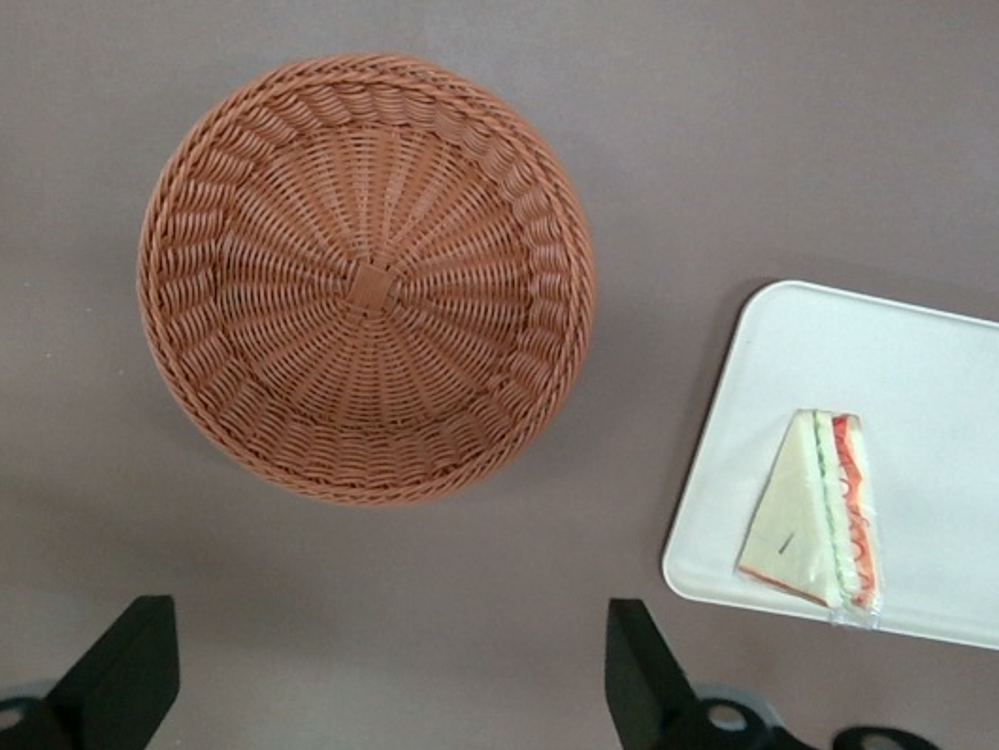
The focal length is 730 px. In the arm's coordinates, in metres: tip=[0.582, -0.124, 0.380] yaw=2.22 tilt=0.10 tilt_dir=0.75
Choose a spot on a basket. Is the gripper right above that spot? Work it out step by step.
Basket: at (366, 302)
Going straight down, the gripper lands at: (425, 315)
Offset right in the image ~ -0.040 m
Offset up in the image ~ 0.010 m
Image right, in the arm's axes = (cos(yaw), sin(yaw)) = (cos(2.22), sin(2.22)) = (-0.605, 0.797)
Image up, in the arm's axes = (-sin(yaw), cos(yaw)) = (-0.797, -0.605)
Move = offset right * image right + offset up * image up = -0.040 * (-0.605, 0.797) + 0.010 * (-0.797, -0.605) = (0.016, -0.038) m
Goal = tip + move = (0.582, -0.124) + (0.016, -0.038) = (0.598, -0.162) m
Length of the move = sqrt(0.016**2 + (-0.038)**2) = 0.041 m
Lined up (within 0.02 m)? 0.041 >= 0.02, so no
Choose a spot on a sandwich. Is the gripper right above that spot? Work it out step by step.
Sandwich: at (822, 524)
Going straight down, the gripper lands at: (425, 315)
Offset right in the image ~ 0.274 m
Offset up in the image ~ -0.142 m
Image right, in the arm's axes = (cos(yaw), sin(yaw)) = (cos(2.22), sin(2.22)) = (-0.605, 0.797)
Image up, in the arm's axes = (-sin(yaw), cos(yaw)) = (-0.797, -0.605)
Move = offset right * image right + offset up * image up = 0.274 * (-0.605, 0.797) + (-0.142) * (-0.797, -0.605) = (-0.053, 0.304) m
Goal = tip + move = (0.582, -0.124) + (-0.053, 0.304) = (0.529, 0.180) m
Length of the move = sqrt((-0.053)**2 + 0.304**2) = 0.309 m
Lined up (within 0.02 m)? 0.309 >= 0.02, so no
